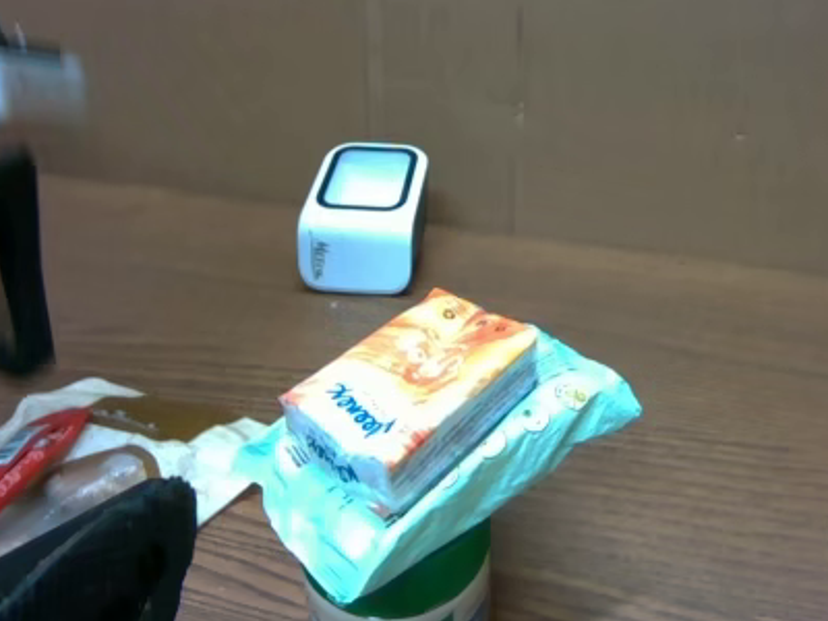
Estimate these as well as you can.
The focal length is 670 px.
Question: Does the snack packet located at (355, 545) fall short of being as close to the camera as the barcode located at (7, 452)?
Answer: No.

Question: After a 90-degree clockwise rotation of the image, is the snack packet located at (355, 545) positioned below or above the barcode located at (7, 452)?
Answer: Below.

Question: To set a sponge in the opposite half of the image from the barcode located at (7, 452), should the robot put it in the right or left half?
Answer: Right.

Question: If depth is the z coordinate along the optical axis, pointing away from the lens, is the depth of the barcode located at (7, 452) higher than that of the snack packet located at (355, 545)?
Answer: Yes.

